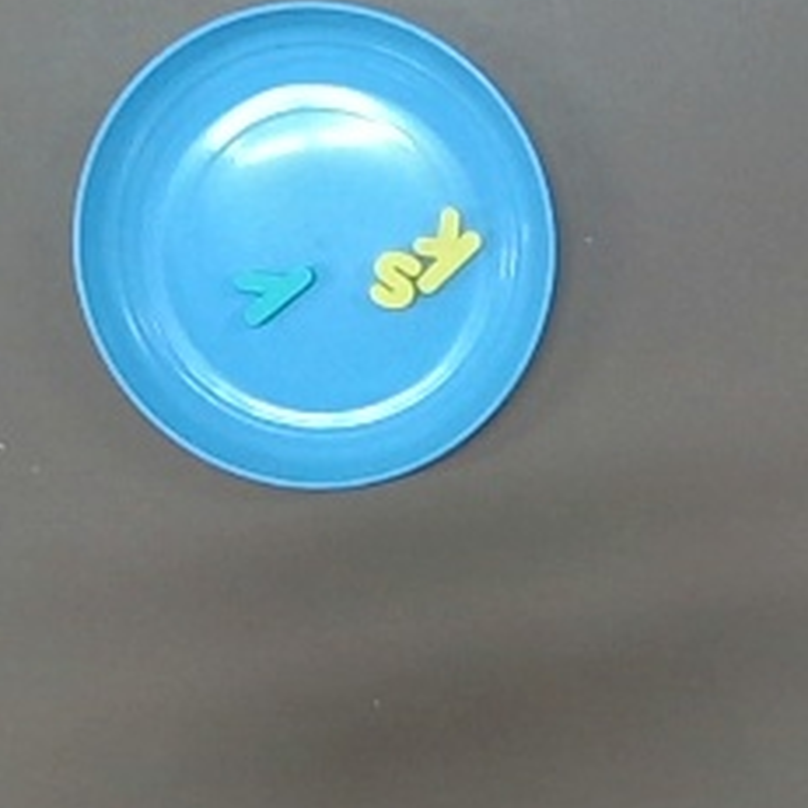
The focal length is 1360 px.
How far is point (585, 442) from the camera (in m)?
0.591
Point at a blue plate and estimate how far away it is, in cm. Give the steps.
Position in the image: (197, 173)
Opposite edges: (141, 71), (487, 417)
Span in the image = sqrt((487 - 141)**2 + (417 - 71)**2) = 489 px
True span ~ 19.8 cm
Depth = focal length * true span / span in the image = 1360 * 19.8 / 489 = 55.1 cm
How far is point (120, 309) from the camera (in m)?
0.566
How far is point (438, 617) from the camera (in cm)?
60.7
